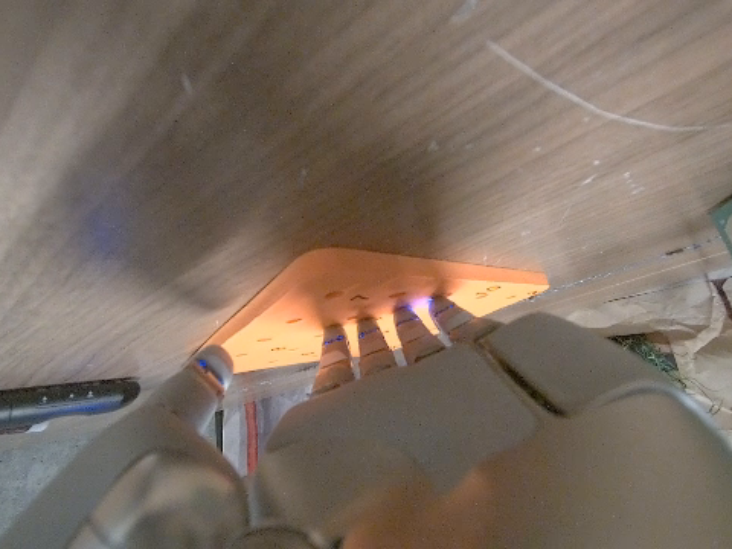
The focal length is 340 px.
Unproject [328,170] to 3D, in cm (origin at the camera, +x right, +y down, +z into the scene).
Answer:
(-1.0, -2.5, 8.9)

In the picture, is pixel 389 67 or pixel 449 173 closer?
pixel 389 67

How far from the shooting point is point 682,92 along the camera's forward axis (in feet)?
0.291

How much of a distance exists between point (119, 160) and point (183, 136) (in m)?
0.016

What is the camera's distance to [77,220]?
0.287 feet

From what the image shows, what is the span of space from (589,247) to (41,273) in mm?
255

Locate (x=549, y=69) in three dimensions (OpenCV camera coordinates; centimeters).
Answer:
(3.9, -4.0, 7.3)

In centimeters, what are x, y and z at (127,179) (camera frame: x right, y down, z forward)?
(-5.4, -2.0, 7.8)

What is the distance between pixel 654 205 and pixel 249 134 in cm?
18.6

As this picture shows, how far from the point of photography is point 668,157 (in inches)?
4.79

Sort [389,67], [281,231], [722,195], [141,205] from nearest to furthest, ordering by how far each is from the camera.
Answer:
1. [389,67]
2. [141,205]
3. [281,231]
4. [722,195]

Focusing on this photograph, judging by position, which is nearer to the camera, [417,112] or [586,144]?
[417,112]

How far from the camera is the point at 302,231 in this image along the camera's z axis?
11.4cm

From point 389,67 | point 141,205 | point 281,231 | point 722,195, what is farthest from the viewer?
point 722,195

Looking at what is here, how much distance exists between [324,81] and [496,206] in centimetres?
8.5

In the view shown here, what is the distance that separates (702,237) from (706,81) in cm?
21.4

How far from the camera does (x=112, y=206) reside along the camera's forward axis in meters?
0.086

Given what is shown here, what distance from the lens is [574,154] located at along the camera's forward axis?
106mm

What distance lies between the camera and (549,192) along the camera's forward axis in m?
0.127

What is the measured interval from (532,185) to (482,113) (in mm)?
48

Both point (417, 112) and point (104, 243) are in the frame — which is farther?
point (104, 243)

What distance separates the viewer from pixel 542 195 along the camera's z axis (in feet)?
0.420

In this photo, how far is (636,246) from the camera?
0.736 ft
